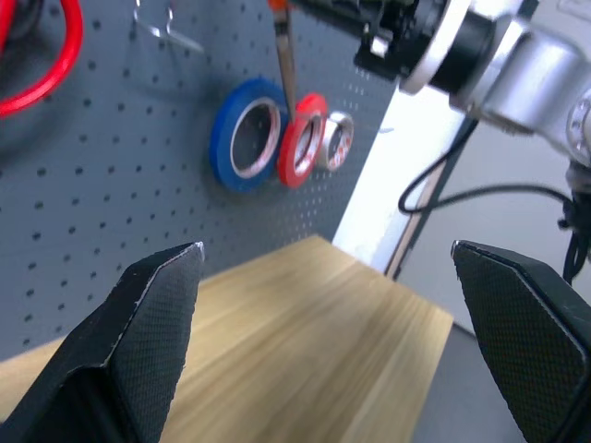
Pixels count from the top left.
The distance from the camera to the spot at (255, 27) is 12 in.
As the crow flies, the spot at (255, 27) to the spot at (455, 248) is 11 in.
Seen from the camera, the spot at (176, 36) lies at a depth of 10 in.
